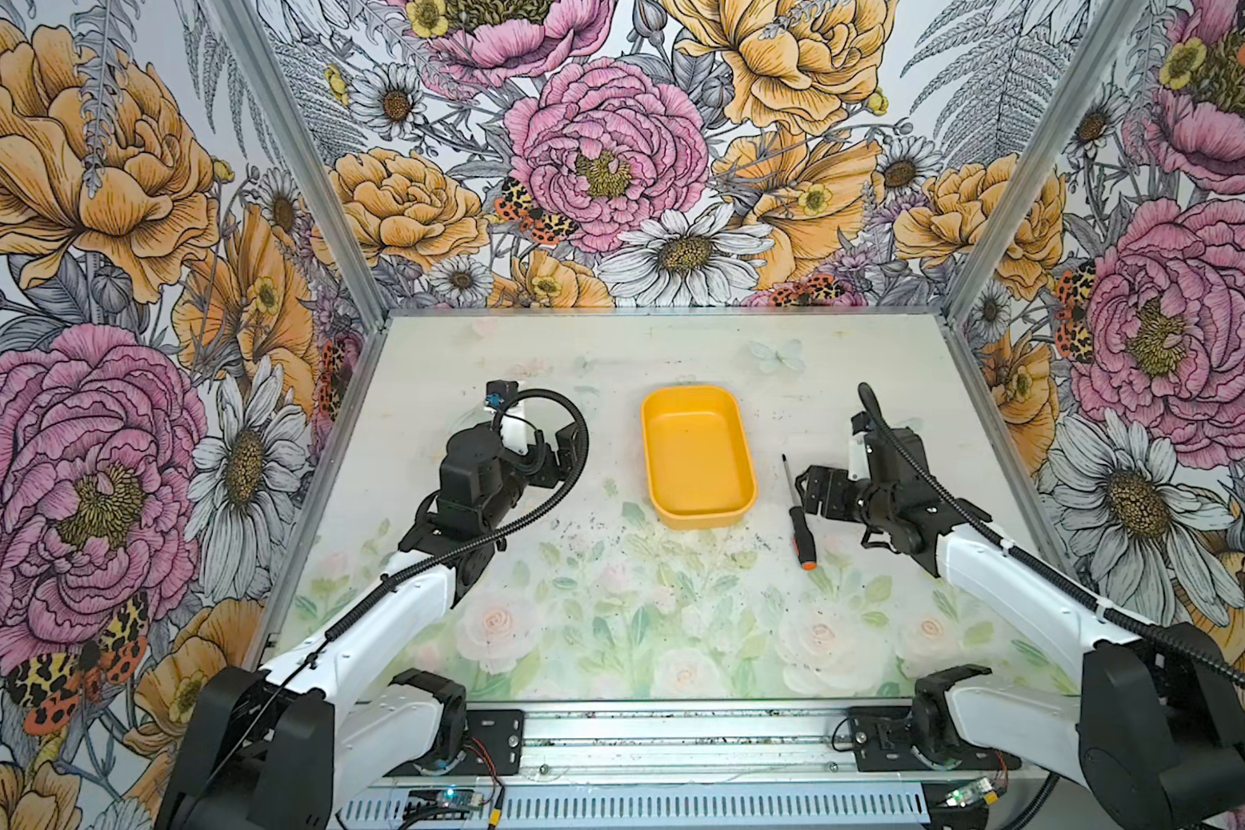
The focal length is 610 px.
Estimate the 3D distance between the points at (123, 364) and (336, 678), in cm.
46.5
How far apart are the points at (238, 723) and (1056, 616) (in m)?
0.61
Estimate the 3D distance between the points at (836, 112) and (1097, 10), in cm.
35.9
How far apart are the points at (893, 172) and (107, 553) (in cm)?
119.7
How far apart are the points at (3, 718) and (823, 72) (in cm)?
119.2
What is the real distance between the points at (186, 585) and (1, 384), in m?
0.33
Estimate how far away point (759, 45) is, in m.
0.89
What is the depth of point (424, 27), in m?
0.86
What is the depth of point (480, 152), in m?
1.01
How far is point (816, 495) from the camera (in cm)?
81.7
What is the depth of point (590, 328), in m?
1.22
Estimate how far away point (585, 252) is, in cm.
116.6
